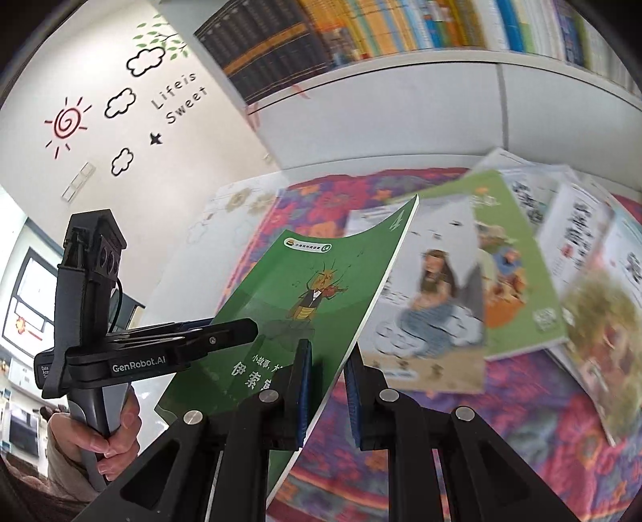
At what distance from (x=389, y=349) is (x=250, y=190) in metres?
0.544

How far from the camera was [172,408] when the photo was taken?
6.04 inches

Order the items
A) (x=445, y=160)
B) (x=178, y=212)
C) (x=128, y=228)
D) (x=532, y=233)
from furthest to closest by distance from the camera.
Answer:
(x=178, y=212) > (x=128, y=228) > (x=445, y=160) > (x=532, y=233)

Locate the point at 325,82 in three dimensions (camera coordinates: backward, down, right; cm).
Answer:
(-31.6, -33.9, 0.3)

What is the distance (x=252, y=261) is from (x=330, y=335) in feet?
1.037

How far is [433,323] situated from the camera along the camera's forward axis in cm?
21.8

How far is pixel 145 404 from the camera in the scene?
36.2cm

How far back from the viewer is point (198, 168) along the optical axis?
137.1 centimetres

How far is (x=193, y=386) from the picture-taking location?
159 mm

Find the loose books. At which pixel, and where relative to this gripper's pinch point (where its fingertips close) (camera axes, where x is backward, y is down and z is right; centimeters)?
[521,273], offset (-5.4, -4.7, 19.0)

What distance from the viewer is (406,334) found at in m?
0.228

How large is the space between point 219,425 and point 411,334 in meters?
0.200

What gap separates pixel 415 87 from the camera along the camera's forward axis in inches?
10.66

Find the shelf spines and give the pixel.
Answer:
(401, 28)

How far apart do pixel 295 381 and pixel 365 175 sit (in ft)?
1.346

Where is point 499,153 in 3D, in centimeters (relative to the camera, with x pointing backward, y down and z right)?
(-29.2, -21.9, 29.3)

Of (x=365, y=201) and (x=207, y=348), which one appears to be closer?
(x=207, y=348)

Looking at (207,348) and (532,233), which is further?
(532,233)

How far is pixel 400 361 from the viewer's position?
0.219m
